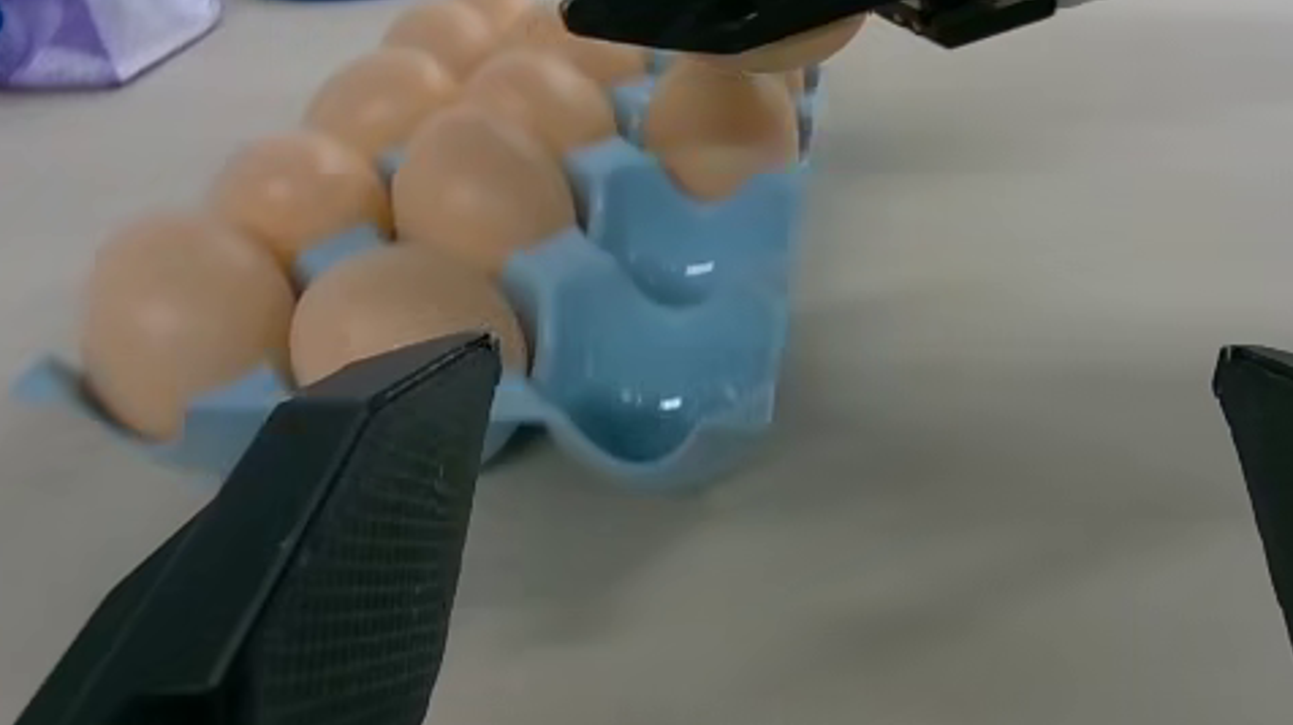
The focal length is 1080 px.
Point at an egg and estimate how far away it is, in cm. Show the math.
Pixel: (191, 305)
Edge pixels: (84, 376), (269, 257)
Apparent size = √((269 − 84)² + (376 − 257)²) = 220 px
Real size ≈ 3.9 cm
Distance from the camera = focal length × real size ÷ apparent size = 1080 × 3.9 ÷ 220 = 19.1 cm
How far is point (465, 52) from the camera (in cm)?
29.3
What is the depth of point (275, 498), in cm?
6.7
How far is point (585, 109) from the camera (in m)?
0.255
